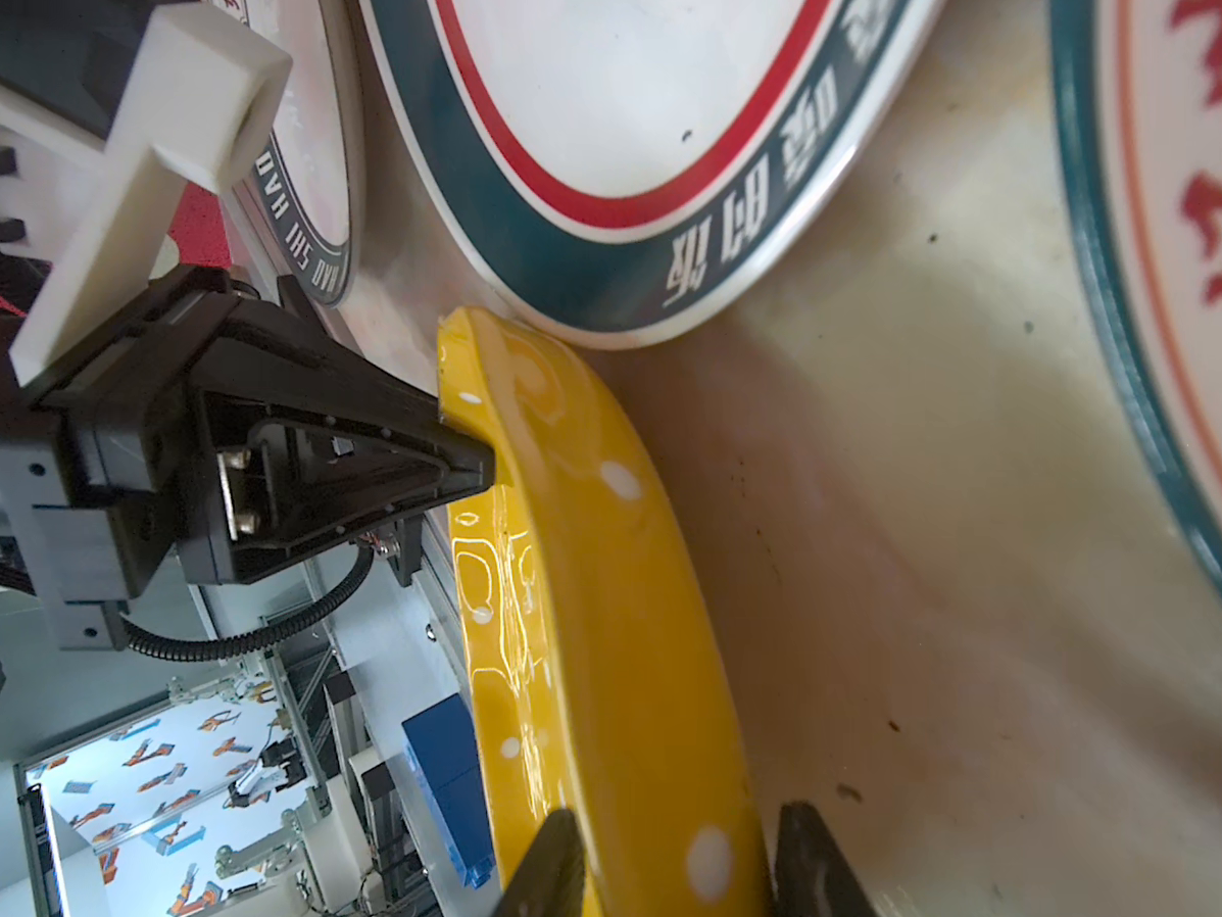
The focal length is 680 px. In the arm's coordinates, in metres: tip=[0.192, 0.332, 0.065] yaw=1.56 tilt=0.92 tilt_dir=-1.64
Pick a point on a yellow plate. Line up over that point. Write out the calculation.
Yellow plate: pixel (605, 724)
Spot straight below the gripper: (885, 679)
Error right in the image ≈ -0.004 m
Error up in the image ≈ 0.021 m (measured parallel to the ground, though from here the point appears below the landing spot)
Image right, in the arm's axes = (cos(yaw), sin(yaw)) = (cos(1.56), sin(1.56)) = (0.011, 1.000)
Image up, in the arm's axes = (-sin(yaw), cos(yaw)) = (-1.000, 0.011)
Move = error right × image right + error up × image up = -0.004 × (0.011, 1.000) + 0.021 × (-1.000, 0.011) = (-0.021, -0.004) m
Target = tip + move = (0.192, 0.332) + (-0.021, -0.004) = (0.171, 0.328) m
Length of the move = √((-0.021)² + (-0.004)²) = 0.021 m
Lined up before the move (within 0.02 m)? 0.021 ≥ 0.02, so no
